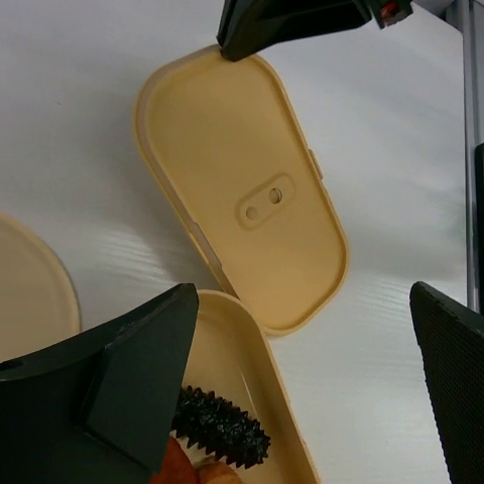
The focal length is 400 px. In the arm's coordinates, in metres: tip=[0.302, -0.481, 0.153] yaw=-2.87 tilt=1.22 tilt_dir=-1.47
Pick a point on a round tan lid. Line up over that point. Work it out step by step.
Round tan lid: pixel (24, 310)
Going straight down, the gripper lands at: (225, 322)
Gap right in the picture ≈ -0.097 m
Gap up in the picture ≈ -0.006 m (measured parallel to the ground, though from here the point appears above the landing spot)
Picture right, in the arm's axes = (cos(yaw), sin(yaw)) = (cos(-2.87), sin(-2.87)) = (-0.963, -0.268)
Picture up, in the arm's axes = (-sin(yaw), cos(yaw)) = (0.268, -0.963)
Move = gap right · picture right + gap up · picture up = -0.097 · (-0.963, -0.268) + (-0.006) · (0.268, -0.963) = (0.092, 0.032) m
Target = tip + move = (0.302, -0.481) + (0.092, 0.032) = (0.394, -0.449) m
Distance to move = √(0.092² + 0.032²) = 0.097 m
Lined up already (within 0.02 m)? 0.097 ≥ 0.02, so no
